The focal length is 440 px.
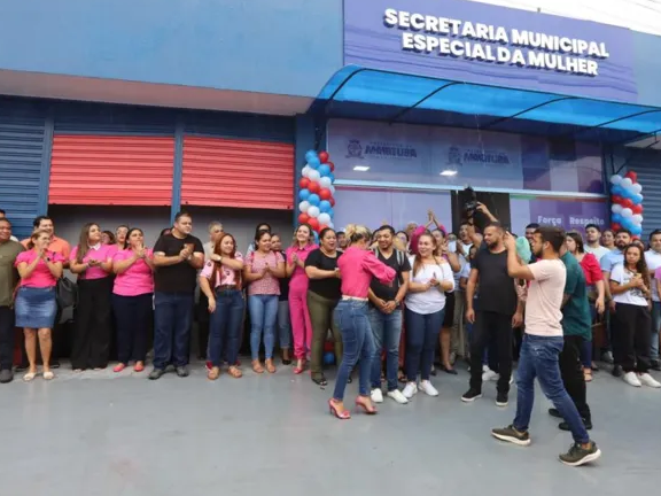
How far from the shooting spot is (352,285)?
12.2 feet

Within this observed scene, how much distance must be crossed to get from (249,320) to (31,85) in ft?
13.4

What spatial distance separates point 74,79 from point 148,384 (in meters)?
3.79

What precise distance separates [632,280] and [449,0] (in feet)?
16.0

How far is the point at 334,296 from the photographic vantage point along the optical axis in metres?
4.82

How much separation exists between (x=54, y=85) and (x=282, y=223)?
11.6 ft

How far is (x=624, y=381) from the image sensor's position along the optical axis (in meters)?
4.78

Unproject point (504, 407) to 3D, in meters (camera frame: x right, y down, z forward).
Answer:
(1.53, 1.39, 3.95)

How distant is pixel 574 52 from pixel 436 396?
21.0 feet

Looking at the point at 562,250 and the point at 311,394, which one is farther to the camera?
the point at 311,394

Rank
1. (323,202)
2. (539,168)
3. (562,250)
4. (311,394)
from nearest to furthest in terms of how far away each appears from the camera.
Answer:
(562,250) < (311,394) < (323,202) < (539,168)

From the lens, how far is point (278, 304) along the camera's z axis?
5358 millimetres

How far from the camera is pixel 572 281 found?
352 centimetres

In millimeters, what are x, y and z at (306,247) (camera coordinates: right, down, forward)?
(-274, -12, 5348)

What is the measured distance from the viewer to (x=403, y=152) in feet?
22.6

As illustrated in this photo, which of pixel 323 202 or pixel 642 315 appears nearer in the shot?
pixel 642 315

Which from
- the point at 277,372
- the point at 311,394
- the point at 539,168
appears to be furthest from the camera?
the point at 539,168

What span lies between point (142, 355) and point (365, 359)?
9.07ft

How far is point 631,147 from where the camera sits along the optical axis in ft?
26.3

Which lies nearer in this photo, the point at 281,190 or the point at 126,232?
the point at 126,232

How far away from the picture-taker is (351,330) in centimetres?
367

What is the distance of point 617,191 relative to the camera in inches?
297

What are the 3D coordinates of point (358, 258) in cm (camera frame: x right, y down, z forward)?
(25, 9, 377)
